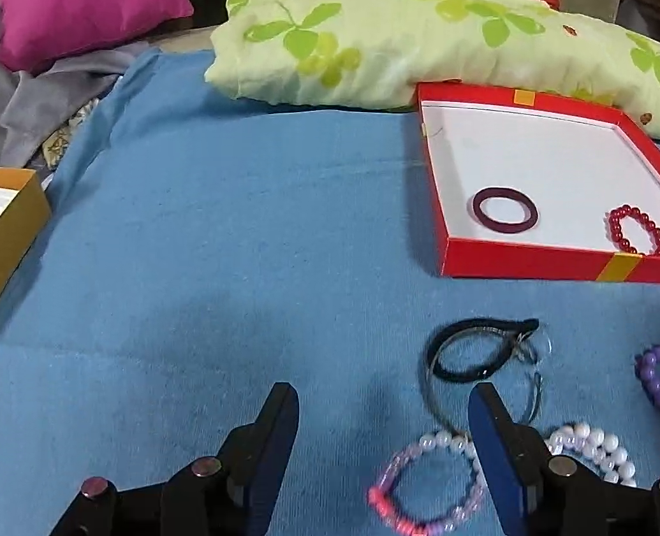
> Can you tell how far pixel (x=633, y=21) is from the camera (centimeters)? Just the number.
68.5
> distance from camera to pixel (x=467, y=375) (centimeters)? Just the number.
18.7
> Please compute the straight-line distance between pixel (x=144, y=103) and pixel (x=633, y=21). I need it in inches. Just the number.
47.5
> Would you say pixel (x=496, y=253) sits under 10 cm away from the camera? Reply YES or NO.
NO
